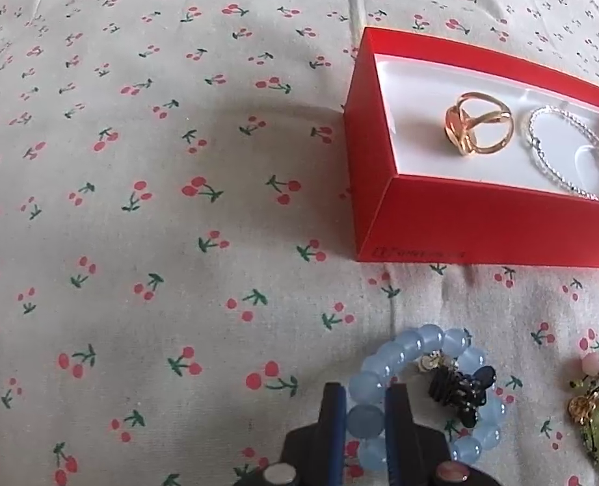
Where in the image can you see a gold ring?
[475, 131]

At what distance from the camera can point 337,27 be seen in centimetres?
23.6

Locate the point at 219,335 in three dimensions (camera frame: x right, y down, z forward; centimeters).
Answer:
(-3.0, 3.3, 14.3)

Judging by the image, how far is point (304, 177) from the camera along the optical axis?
0.589ft

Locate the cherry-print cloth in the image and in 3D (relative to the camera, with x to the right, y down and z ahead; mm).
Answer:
(87, 180), at (-102, -32, 172)

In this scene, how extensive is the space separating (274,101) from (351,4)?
0.398 feet

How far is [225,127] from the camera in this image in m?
0.190

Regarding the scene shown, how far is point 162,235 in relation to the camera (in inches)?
6.28

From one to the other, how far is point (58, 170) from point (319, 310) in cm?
14.8

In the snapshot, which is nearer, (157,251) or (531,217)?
(531,217)

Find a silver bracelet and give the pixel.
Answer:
(575, 164)

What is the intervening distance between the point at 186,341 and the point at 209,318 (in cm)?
1.2

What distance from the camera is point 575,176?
16.0 cm

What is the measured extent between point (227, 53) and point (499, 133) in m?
0.159

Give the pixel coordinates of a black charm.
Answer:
(458, 390)

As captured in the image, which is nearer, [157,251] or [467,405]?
[467,405]

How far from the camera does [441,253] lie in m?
0.160

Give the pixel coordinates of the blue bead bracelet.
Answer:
(416,353)

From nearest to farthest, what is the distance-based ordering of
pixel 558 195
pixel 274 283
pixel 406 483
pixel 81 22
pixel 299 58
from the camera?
pixel 406 483 → pixel 558 195 → pixel 274 283 → pixel 299 58 → pixel 81 22

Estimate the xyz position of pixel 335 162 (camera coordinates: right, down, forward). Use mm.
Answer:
(16, -38, 186)

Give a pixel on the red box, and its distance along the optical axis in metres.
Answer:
(510, 251), 0.158 metres

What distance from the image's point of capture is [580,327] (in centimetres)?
15.6

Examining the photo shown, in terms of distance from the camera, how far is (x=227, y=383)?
13.6cm
